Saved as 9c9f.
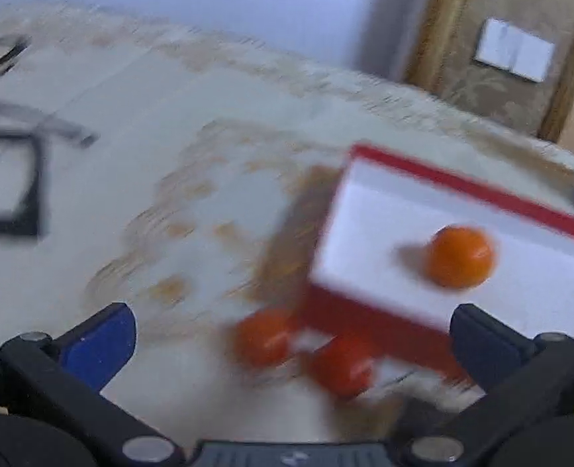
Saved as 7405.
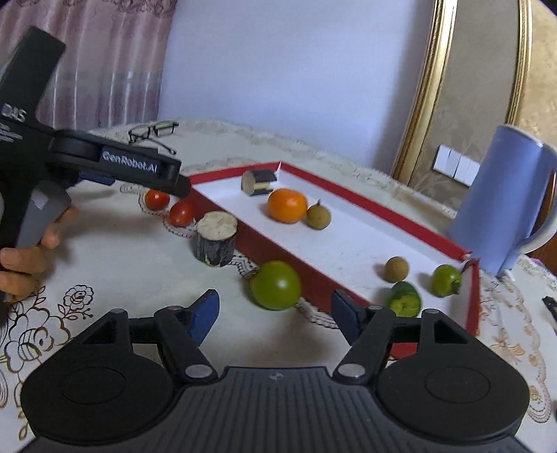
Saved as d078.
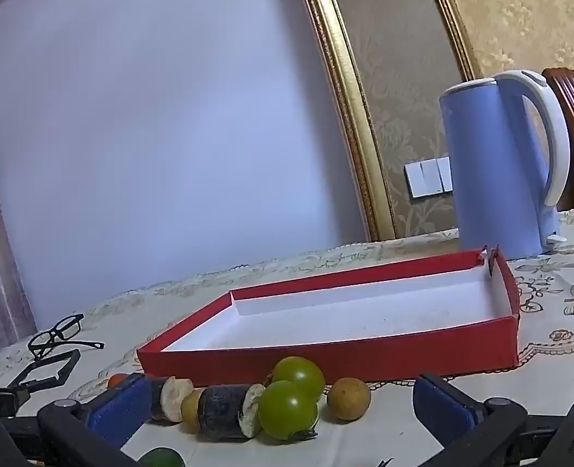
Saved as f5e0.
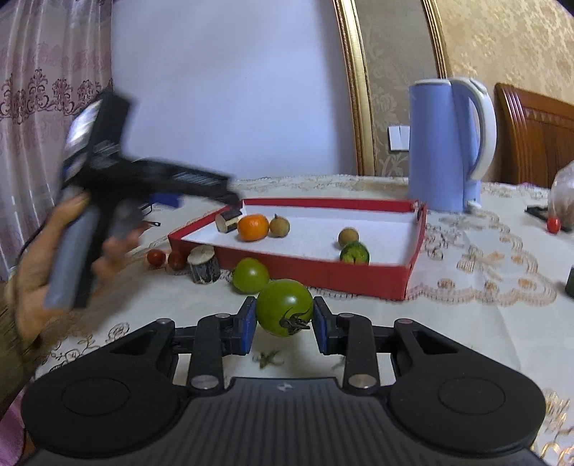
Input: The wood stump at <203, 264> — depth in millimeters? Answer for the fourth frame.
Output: Around 281 millimeters.
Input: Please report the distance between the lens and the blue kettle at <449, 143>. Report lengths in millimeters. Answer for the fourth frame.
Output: It's roughly 360 millimeters from the lens.
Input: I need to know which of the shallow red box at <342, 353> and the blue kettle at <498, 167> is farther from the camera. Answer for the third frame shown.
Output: The blue kettle is the farther one.
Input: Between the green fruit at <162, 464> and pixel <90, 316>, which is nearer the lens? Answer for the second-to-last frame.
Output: I'd say the green fruit at <162, 464>.
